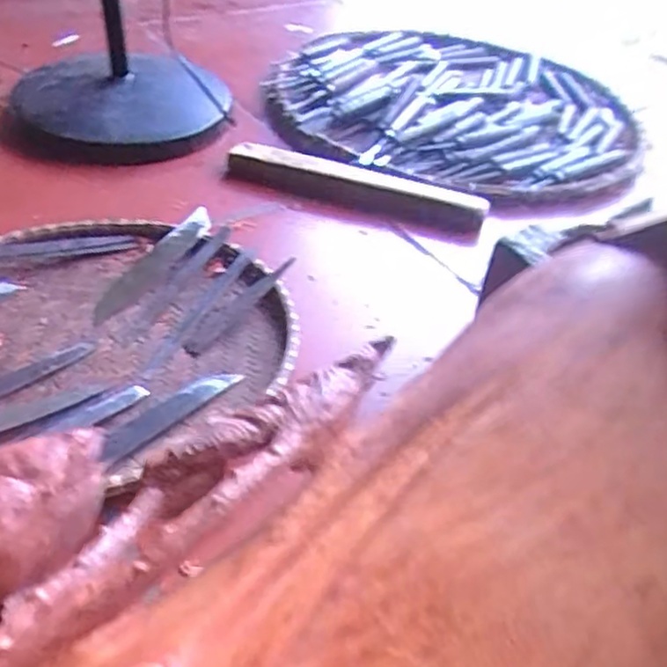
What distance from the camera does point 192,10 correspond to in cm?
122.9

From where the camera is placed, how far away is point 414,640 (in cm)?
19.3

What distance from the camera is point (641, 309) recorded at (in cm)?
25.1

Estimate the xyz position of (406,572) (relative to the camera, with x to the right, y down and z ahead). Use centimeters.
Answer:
(2.1, 6.9, 20.4)

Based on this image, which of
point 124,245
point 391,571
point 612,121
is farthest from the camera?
point 612,121

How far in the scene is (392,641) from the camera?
0.634 feet

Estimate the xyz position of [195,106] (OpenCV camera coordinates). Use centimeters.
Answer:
(-16.8, -27.7, 85.7)

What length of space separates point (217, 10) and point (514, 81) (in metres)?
0.521

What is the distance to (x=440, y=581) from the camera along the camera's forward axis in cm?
20.1

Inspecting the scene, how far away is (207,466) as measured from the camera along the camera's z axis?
0.793 ft

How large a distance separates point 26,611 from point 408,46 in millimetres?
1025

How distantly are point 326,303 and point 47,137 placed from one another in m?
0.412

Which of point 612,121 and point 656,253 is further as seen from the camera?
point 612,121

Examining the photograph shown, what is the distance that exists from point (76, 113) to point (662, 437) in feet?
2.620

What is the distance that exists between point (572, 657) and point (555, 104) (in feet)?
3.120

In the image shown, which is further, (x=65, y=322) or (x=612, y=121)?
(x=612, y=121)

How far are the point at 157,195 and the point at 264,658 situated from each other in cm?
69.7

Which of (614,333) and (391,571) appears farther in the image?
(614,333)

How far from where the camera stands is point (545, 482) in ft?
0.715

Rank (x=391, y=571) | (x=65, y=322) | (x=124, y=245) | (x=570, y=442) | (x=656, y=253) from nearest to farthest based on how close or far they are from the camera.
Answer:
1. (x=391, y=571)
2. (x=570, y=442)
3. (x=656, y=253)
4. (x=65, y=322)
5. (x=124, y=245)

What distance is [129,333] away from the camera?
62.5 cm

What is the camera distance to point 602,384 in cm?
23.6

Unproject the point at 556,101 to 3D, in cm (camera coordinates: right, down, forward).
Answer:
(32.5, -33.7, 102.1)
